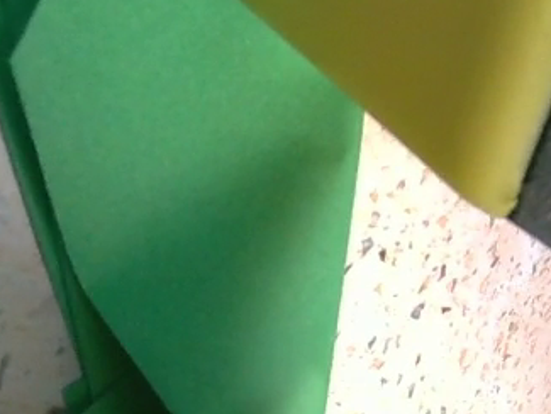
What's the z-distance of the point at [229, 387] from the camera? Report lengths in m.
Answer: I'd say 0.085 meters.
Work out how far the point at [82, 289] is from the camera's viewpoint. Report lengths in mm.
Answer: Around 68 millimeters.
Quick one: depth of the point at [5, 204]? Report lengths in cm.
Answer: That's 6.1 centimeters.
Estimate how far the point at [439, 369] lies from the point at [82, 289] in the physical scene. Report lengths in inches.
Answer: They're about 3.8 inches apart.
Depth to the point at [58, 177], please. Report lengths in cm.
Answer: 6.3 centimeters or so.
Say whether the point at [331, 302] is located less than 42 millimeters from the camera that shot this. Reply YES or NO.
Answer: NO.
